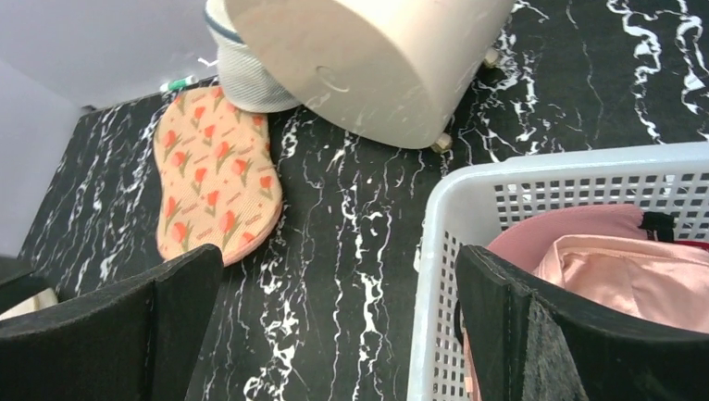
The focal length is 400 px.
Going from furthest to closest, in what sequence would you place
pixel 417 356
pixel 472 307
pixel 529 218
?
pixel 529 218 → pixel 417 356 → pixel 472 307

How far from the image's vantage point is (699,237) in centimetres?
30.1

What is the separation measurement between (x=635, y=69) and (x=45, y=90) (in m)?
1.027

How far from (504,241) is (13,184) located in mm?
893

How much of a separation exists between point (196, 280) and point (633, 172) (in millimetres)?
291

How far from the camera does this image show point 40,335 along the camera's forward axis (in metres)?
0.063

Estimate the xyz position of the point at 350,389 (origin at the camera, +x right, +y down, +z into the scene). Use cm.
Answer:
(-0.4, 18.4, 38.7)

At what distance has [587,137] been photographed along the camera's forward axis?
399 millimetres

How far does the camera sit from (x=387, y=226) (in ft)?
1.470

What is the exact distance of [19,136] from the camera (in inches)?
30.91

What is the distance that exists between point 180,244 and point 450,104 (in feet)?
1.175

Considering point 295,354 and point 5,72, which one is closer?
point 295,354

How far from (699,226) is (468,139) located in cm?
22.4

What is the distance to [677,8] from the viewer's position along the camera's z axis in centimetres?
41.8

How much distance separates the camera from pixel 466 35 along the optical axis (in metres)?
0.335

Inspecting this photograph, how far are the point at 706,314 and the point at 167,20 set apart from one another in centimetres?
76.8

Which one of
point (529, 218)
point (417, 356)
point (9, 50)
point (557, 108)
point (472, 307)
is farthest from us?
point (9, 50)

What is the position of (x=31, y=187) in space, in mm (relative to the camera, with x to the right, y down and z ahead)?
(-636, -25, 792)

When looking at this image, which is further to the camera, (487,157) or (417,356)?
(487,157)

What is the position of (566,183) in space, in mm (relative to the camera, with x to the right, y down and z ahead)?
(162, -13, 303)

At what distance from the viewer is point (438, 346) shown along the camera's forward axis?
0.931ft

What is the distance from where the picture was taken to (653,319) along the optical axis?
0.242 metres

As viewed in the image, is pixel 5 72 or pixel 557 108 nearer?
pixel 557 108
